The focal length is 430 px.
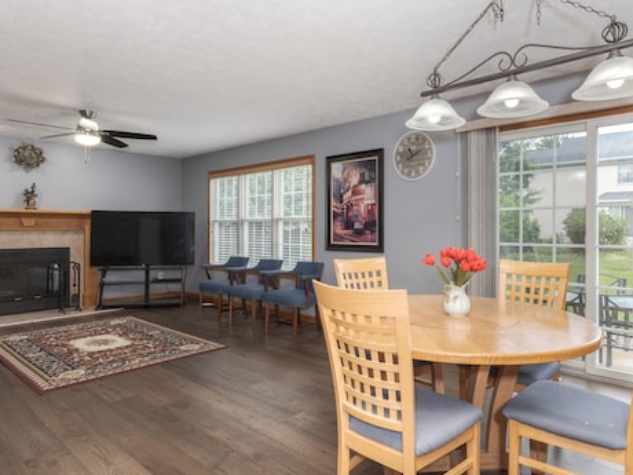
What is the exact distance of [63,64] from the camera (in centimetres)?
347

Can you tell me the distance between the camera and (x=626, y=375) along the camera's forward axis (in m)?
3.26

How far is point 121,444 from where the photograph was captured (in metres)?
2.60

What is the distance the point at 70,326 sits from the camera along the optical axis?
218 inches

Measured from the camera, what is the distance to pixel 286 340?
487cm

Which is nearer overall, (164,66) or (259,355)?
(164,66)

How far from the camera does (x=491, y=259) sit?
387 centimetres

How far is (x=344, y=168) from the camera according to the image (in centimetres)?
529

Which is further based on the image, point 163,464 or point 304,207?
point 304,207

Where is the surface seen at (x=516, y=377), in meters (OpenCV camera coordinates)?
(0.98, 0.69, 2.07)

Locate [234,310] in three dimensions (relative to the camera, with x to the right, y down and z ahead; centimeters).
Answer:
(-119, 107, 654)

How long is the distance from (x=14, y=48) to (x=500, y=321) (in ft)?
12.1

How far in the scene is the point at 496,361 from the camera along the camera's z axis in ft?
5.23

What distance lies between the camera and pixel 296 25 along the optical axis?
2.73 meters

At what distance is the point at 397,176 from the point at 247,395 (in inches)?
107

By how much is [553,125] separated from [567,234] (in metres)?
0.94

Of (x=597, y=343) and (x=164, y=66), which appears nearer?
(x=597, y=343)

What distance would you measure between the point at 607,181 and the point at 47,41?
4.27 m

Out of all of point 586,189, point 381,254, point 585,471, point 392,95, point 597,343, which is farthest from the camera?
point 381,254

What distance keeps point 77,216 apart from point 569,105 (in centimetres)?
665

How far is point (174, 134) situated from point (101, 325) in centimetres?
261

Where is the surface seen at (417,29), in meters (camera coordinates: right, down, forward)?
(0.65, -1.34, 2.72)

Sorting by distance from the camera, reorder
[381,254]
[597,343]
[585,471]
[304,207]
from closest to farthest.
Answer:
[597,343], [585,471], [381,254], [304,207]
